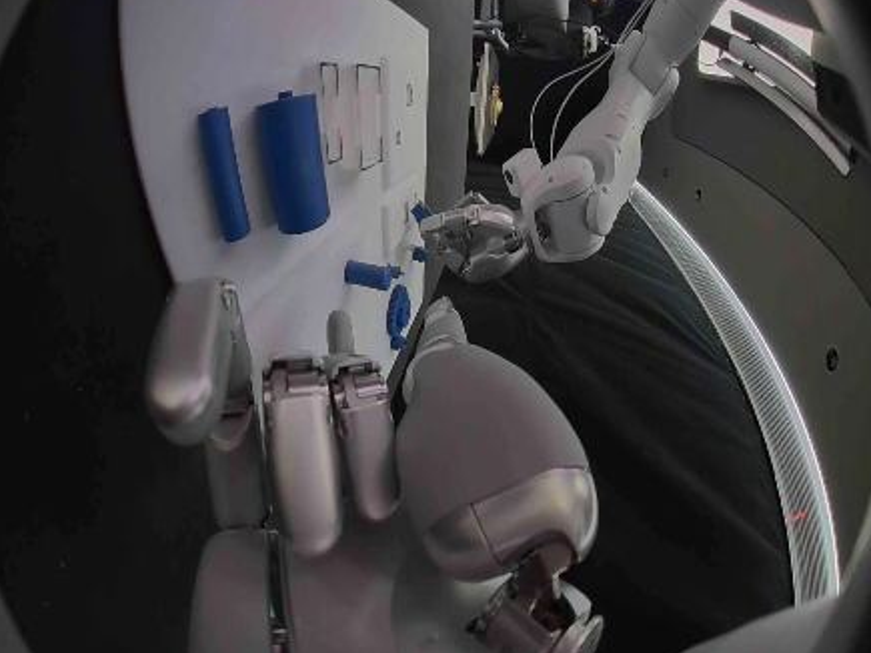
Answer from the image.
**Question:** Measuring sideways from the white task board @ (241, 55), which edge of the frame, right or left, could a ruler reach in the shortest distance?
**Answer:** Left

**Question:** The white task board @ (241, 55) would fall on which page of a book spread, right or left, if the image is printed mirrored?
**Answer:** Right

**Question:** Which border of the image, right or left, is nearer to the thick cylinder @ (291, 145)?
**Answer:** Left

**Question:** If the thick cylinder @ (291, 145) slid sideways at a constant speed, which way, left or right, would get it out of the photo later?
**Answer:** Right

